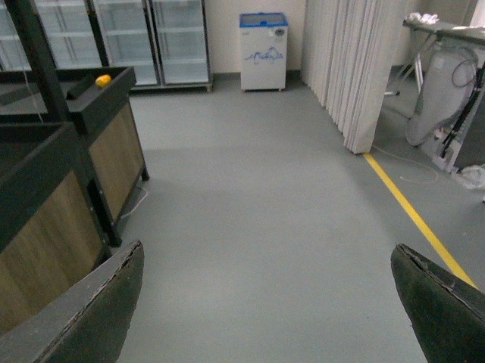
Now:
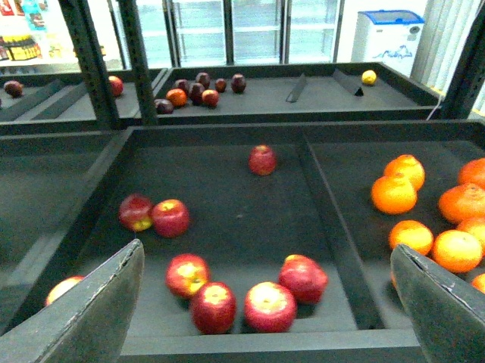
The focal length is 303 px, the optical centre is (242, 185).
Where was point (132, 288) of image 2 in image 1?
on the gripper
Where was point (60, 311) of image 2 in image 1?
on the gripper
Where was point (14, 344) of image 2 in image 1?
on the gripper
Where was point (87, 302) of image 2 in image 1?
on the gripper
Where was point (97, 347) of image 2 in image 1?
on the gripper
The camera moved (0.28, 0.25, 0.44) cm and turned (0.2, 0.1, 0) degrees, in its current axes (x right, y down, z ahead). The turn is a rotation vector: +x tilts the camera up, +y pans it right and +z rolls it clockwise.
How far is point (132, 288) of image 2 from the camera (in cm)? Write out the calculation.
In image 1: it moves with the camera, so can't triangulate
Depth: about 8.9 cm
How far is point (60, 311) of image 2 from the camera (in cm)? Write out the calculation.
In image 1: it moves with the camera, so can't triangulate
Depth: about 6.7 cm
